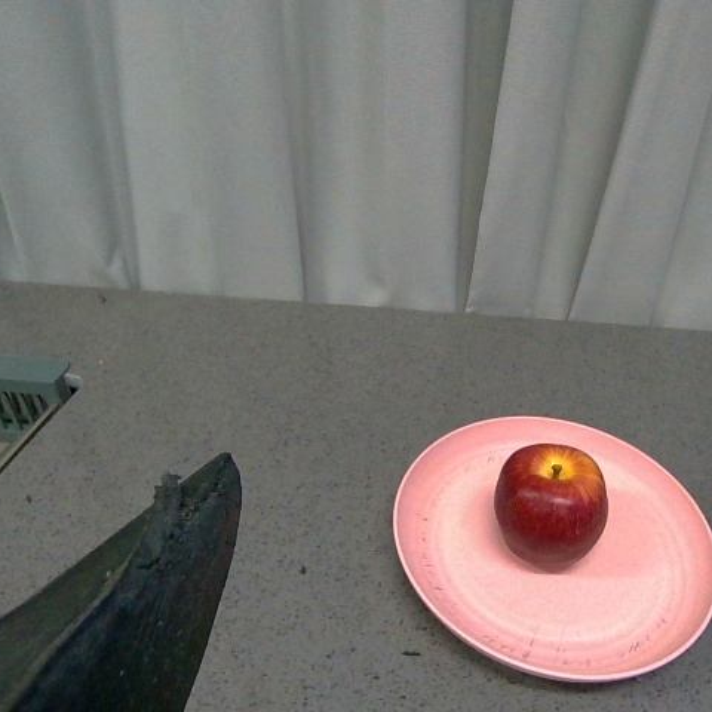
finger alignment to the apple at x=551, y=497: Right: 7.0 centimeters, down: 19.7 centimeters
the salmon-pink plate at x=620, y=614 left or right of hand: Right
the salmon-pink plate at x=620, y=614 ahead of fingertips along the approach axis: 17.4 centimeters
